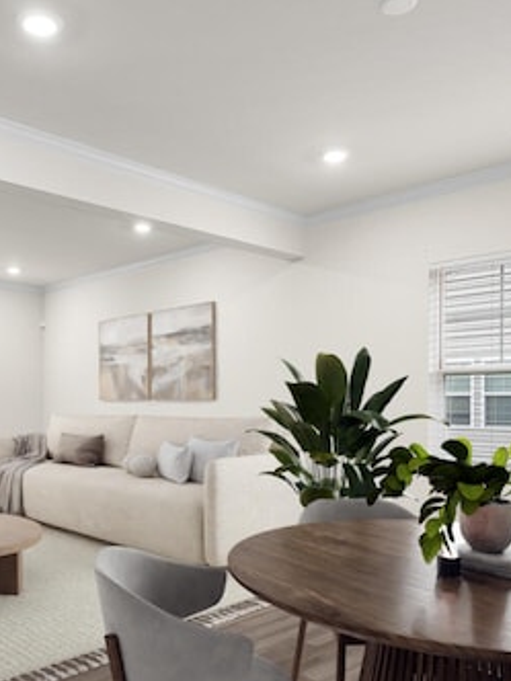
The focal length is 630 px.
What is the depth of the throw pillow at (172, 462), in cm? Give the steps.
Opposite edges: (174, 443), (174, 482)
Physical span ≈ 30.6 cm
Span in the image = 482 - 443 = 39 px
Distance from the camera = focal length × physical span / span in the image = 630 × 30.6 / 39 = 494.3 cm
